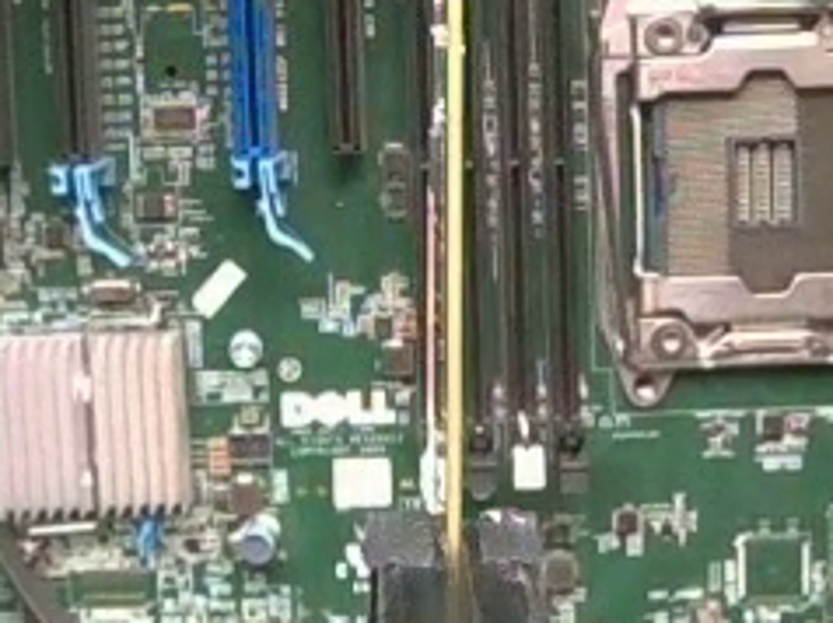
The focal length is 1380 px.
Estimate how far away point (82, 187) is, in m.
0.306
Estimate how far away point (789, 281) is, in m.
0.315
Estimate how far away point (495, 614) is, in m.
0.133
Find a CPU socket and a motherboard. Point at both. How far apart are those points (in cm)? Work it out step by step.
CPU socket: at (764, 141), depth ≈ 31.4 cm
Motherboard: at (733, 281), depth ≈ 31.5 cm
Gap across the image ≈ 3.3 cm
Depth gap = 31.5 - 31.4 = 0.1 cm
Straight-line distance = sqrt(gap across the image^2 + depth gap^2) = sqrt(3.3^2 + 0.1^2) = 3.3 cm
